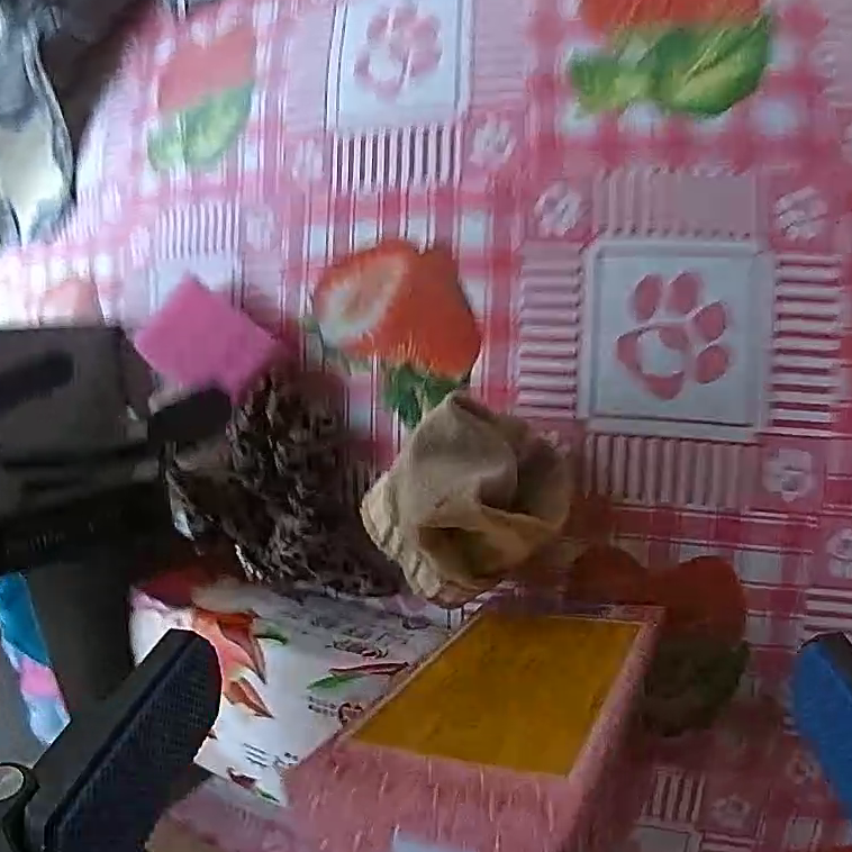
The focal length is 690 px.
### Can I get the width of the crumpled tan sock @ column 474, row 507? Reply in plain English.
For the crumpled tan sock @ column 474, row 507, the width is 7.5 centimetres.

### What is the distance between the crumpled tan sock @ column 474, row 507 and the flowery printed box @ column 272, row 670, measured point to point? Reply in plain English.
Measured in 3D, the distance from the crumpled tan sock @ column 474, row 507 to the flowery printed box @ column 272, row 670 is 11.8 centimetres.

